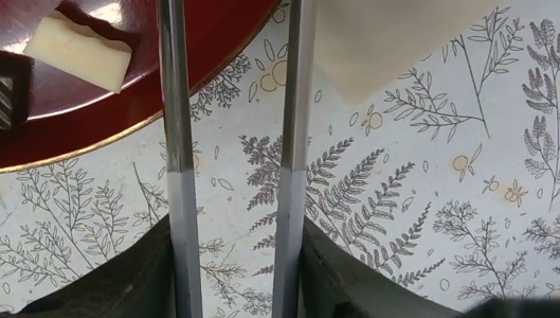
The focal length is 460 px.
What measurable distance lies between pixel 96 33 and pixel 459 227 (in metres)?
0.212

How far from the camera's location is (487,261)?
0.921ft

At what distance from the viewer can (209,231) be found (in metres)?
0.232

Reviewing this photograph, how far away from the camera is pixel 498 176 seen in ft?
0.828

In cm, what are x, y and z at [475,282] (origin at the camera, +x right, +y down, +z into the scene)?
(11.8, 7.5, 28.7)

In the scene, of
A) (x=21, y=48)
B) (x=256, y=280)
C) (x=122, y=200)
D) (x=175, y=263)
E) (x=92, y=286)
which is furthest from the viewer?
(x=256, y=280)

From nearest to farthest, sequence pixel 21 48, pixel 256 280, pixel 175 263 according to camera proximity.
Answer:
1. pixel 175 263
2. pixel 21 48
3. pixel 256 280

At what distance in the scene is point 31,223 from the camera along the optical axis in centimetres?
20.9

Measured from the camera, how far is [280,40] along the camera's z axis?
0.195m

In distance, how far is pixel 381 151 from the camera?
0.757 feet

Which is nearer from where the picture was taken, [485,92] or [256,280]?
[485,92]

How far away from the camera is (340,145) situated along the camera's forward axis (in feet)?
0.737

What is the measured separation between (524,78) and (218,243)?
0.170 m

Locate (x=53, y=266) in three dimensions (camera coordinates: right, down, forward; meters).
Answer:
(-0.115, 0.055, 0.222)

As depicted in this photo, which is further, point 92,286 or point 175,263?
point 175,263

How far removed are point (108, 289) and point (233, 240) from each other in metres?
0.160

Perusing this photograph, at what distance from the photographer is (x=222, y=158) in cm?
21.4

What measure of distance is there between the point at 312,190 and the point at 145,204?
8.3 cm

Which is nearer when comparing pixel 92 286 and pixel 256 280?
pixel 92 286

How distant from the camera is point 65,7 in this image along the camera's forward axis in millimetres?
167

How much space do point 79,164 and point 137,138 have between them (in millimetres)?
29

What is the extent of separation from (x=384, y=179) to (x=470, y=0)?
0.101 meters

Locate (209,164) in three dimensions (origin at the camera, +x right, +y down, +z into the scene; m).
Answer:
(-0.034, 0.003, 0.215)
